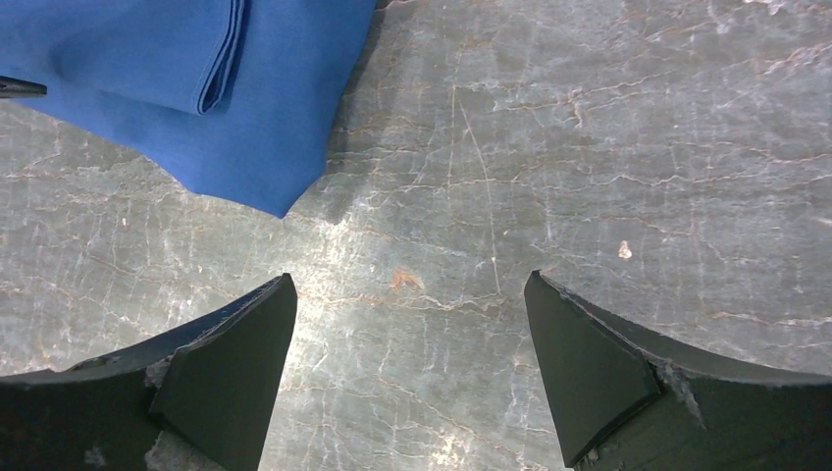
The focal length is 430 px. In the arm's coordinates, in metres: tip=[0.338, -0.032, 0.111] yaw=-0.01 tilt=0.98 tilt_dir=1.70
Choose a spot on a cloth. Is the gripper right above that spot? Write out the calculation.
Cloth: pixel (203, 80)
Spot straight below the gripper: (445, 278)
Offset right in the image ≈ -0.095 m
Offset up in the image ≈ 0.088 m
Image right, in the arm's axes = (cos(yaw), sin(yaw)) = (cos(-0.01), sin(-0.01)) = (1.000, -0.010)
Image up, in the arm's axes = (-sin(yaw), cos(yaw)) = (0.010, 1.000)
Move = offset right · image right + offset up · image up = -0.095 · (1.000, -0.010) + 0.088 · (0.010, 1.000) = (-0.094, 0.089) m
Goal = tip + move = (0.338, -0.032) + (-0.094, 0.089) = (0.244, 0.057) m
Distance to move = √((-0.094)² + 0.089²) = 0.129 m
Lined up (within 0.02 m)? 0.129 ≥ 0.02, so no
